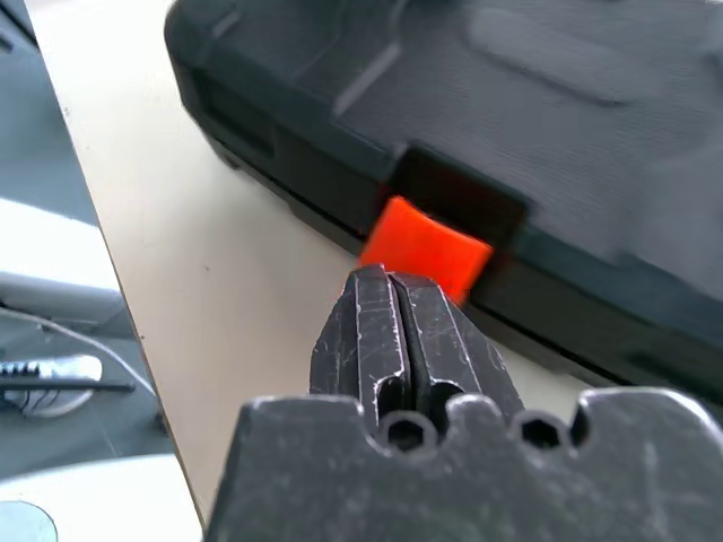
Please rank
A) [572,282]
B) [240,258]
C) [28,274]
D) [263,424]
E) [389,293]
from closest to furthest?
[263,424] → [389,293] → [572,282] → [240,258] → [28,274]

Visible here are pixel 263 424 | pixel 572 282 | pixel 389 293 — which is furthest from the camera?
pixel 572 282

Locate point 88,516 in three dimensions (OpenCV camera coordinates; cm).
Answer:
(-16.0, 15.0, 26.4)

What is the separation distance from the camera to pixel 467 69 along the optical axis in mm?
127

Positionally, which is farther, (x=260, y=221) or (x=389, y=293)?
(x=260, y=221)

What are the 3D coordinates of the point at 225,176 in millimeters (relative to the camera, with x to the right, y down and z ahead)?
(-56, -39, 193)

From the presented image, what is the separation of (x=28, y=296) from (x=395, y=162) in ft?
1.116

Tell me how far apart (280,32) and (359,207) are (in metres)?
0.061

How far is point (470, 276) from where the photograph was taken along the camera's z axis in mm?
110

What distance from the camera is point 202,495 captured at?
0.141m

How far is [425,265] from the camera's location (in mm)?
108

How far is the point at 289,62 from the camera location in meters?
0.132

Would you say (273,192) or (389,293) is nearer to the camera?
(389,293)

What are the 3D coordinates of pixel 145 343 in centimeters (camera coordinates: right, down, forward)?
(-7.7, 2.8, 16.2)

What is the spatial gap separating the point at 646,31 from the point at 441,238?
0.101 m

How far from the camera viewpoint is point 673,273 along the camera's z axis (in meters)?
0.100

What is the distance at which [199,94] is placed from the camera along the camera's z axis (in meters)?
0.151

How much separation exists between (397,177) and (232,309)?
8.5 centimetres

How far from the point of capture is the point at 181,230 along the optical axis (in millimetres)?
182

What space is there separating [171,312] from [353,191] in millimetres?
88

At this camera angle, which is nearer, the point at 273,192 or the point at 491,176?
the point at 491,176

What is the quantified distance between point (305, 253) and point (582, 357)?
102 millimetres

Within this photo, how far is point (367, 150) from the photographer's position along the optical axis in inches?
4.67
